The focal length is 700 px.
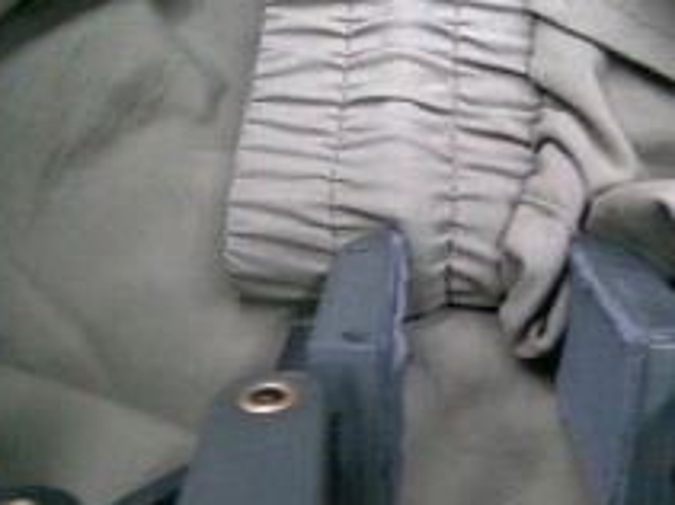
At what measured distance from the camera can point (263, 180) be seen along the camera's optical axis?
10.8 cm

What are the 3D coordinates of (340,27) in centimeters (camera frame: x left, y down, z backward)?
(-0.1, -3.5, -11.2)

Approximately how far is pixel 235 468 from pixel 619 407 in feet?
0.139

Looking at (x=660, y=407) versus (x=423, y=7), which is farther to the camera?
(x=423, y=7)

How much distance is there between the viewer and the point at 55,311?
0.113 meters

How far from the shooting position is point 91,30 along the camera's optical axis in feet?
0.403

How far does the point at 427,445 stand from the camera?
0.344ft

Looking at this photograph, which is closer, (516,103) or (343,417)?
(343,417)

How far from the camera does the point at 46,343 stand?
4.34 inches

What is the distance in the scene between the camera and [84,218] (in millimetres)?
120

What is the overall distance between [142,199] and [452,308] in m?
0.055

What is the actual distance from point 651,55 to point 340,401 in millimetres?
80

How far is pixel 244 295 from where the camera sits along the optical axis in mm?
109

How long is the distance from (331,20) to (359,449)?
0.068 metres

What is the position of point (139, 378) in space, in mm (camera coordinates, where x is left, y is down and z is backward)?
(29, 19, -107)

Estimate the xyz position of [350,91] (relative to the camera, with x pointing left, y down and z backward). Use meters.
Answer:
(-0.002, -0.025, -0.110)

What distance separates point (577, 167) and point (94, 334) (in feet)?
0.267

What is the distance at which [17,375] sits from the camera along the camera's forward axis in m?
0.109

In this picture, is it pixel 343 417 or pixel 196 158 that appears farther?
pixel 196 158

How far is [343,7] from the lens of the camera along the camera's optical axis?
113 millimetres

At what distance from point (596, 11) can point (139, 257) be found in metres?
0.086
